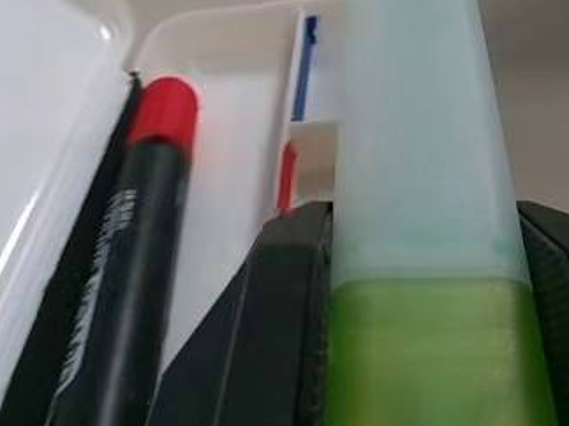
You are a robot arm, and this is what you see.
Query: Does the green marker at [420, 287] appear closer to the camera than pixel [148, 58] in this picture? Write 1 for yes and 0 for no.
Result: 1
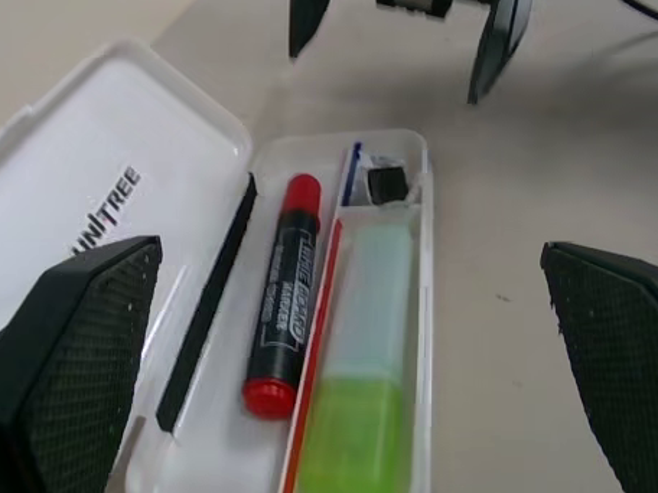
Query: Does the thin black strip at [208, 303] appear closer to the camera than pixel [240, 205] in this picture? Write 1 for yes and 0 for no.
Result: 1
